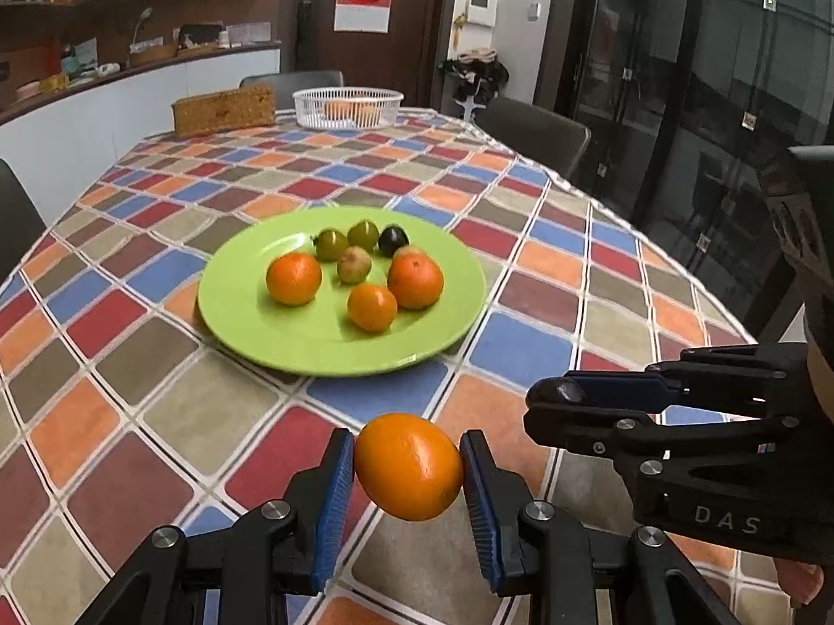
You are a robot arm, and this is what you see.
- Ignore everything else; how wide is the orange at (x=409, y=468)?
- approximately 3.6 centimetres
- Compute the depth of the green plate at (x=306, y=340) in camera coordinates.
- approximately 23.6 centimetres
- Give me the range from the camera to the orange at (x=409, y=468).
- approximately 10.4 centimetres
